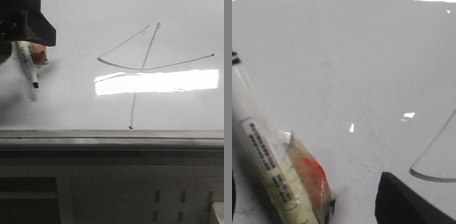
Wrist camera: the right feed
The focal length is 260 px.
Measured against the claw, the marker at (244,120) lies left.
